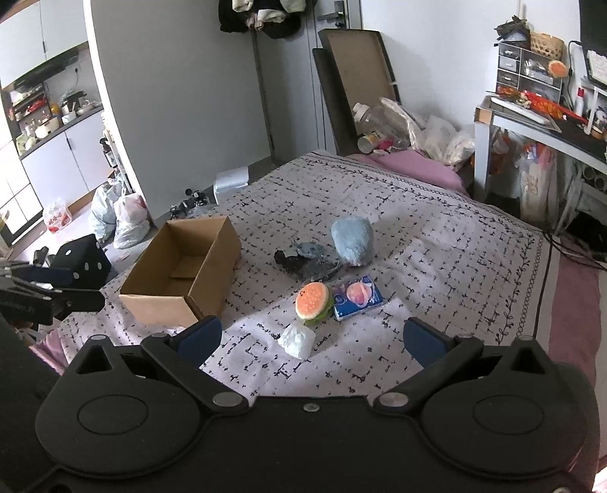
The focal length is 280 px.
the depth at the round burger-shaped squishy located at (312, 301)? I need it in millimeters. Approx. 400 mm.
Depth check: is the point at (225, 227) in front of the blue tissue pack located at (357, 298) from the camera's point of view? No.
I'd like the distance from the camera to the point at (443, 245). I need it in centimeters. Approx. 50.7 cm.
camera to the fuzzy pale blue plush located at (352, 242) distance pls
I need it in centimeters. Approx. 46.4 cm.
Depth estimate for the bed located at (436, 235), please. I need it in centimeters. Approx. 52.7 cm.
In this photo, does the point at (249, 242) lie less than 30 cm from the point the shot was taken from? No.
